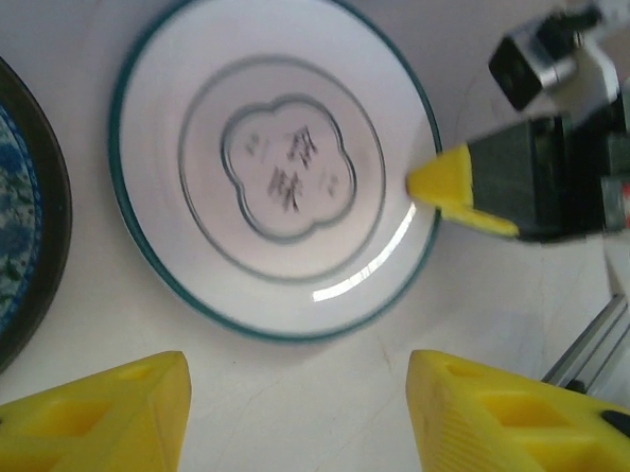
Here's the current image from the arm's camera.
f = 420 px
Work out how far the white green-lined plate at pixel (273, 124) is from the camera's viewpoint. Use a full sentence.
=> In camera coordinates, the white green-lined plate at pixel (273, 124) has a depth of 22.6 cm.
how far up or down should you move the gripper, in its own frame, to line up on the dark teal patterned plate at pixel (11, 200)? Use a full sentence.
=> The vertical component of the dark teal patterned plate at pixel (11, 200)'s offset from the gripper axis, in the wrist image, is 1.3 cm up.
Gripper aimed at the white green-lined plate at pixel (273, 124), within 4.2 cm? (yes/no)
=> Yes.
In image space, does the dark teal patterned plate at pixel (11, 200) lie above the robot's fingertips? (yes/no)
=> Yes.
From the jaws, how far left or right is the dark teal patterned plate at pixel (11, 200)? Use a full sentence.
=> Measured left/right from the fingertips, the dark teal patterned plate at pixel (11, 200) sits 10.2 cm left.
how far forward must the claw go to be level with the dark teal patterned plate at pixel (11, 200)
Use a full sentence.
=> In the pointing direction, the distance still to close between the jaws and the dark teal patterned plate at pixel (11, 200) is 6.5 cm.
